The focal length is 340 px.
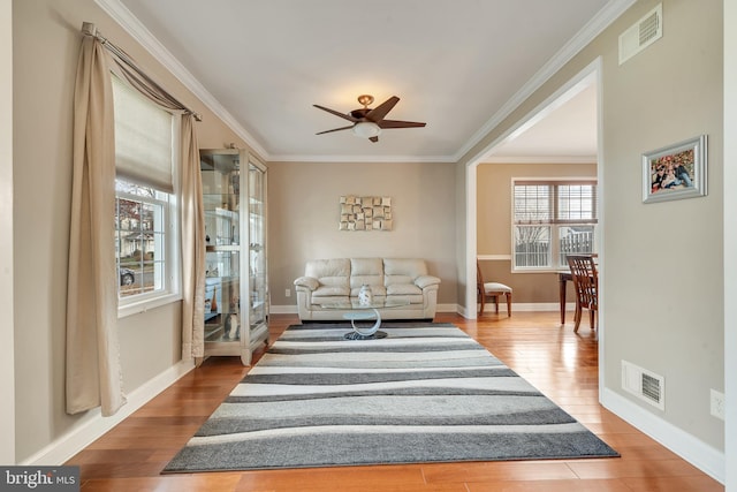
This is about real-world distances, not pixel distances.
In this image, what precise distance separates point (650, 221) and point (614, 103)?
87 cm

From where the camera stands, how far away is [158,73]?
2734mm

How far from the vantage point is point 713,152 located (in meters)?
1.66

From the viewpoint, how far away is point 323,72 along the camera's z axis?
305 cm

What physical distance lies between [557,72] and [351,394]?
126 inches

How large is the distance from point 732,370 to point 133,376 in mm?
3337

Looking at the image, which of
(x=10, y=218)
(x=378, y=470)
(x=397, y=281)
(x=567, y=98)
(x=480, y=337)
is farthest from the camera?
(x=397, y=281)

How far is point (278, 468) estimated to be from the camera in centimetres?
173

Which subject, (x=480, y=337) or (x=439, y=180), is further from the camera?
(x=439, y=180)

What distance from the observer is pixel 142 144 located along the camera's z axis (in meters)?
2.59

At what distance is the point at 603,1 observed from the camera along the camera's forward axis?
2215mm

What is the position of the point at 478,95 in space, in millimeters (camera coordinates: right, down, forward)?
(1153, -1582, 3539)

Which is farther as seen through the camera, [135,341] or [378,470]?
[135,341]

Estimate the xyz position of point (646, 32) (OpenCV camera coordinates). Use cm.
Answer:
(167, -128, 203)

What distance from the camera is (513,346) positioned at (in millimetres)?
3805

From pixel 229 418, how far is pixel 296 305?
11.7 feet

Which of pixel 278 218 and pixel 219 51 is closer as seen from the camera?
pixel 219 51

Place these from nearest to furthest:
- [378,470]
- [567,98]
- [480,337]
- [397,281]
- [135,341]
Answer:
1. [378,470]
2. [135,341]
3. [567,98]
4. [480,337]
5. [397,281]

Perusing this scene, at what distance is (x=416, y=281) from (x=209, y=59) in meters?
3.85

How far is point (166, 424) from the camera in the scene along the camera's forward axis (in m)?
2.20

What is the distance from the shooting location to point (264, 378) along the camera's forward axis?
289cm

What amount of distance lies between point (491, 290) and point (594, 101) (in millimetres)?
2869

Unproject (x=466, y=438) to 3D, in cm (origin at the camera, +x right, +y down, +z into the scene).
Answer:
(58, 113, 198)
